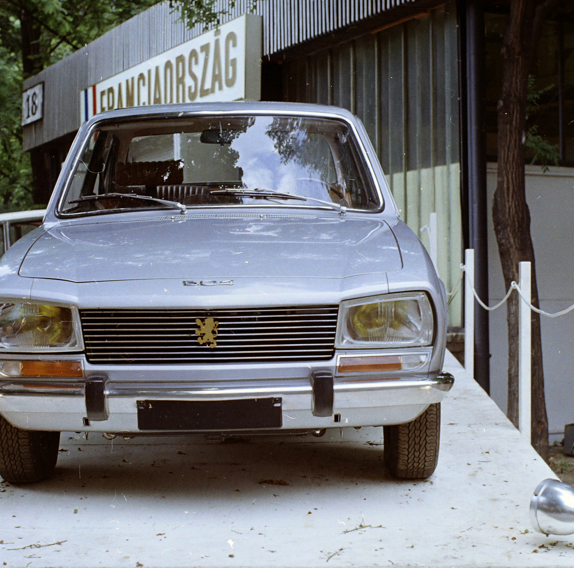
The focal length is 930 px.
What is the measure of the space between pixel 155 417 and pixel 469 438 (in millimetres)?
1634

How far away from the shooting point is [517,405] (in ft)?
29.4

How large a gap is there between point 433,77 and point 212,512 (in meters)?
8.71

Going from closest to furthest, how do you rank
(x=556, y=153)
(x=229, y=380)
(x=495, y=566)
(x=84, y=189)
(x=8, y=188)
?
(x=495, y=566) < (x=229, y=380) < (x=84, y=189) < (x=556, y=153) < (x=8, y=188)

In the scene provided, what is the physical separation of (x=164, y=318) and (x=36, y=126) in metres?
18.6

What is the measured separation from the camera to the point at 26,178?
2774 cm

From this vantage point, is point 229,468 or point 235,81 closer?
point 229,468

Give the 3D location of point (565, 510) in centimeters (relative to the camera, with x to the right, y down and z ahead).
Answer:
(81, 66, 278)

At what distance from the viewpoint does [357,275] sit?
3255 mm

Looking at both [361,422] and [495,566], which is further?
[361,422]

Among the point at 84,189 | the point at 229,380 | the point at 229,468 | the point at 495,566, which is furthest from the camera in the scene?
the point at 84,189

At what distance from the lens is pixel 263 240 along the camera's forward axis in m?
3.58

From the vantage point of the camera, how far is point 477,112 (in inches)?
416

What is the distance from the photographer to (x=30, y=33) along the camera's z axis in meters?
23.5

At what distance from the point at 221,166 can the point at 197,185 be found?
0.53ft

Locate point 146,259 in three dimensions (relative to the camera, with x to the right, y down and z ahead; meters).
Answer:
(-0.51, -0.09, 3.37)

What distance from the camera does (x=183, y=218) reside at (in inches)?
157

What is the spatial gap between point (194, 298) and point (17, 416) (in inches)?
29.9

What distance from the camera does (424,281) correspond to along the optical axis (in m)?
3.28

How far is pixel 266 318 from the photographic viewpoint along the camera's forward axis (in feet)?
10.4

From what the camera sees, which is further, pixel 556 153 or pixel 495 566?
pixel 556 153

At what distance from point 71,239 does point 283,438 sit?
1437mm

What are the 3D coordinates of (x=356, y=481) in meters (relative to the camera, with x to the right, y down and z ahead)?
(0.26, 0.75, 3.61)
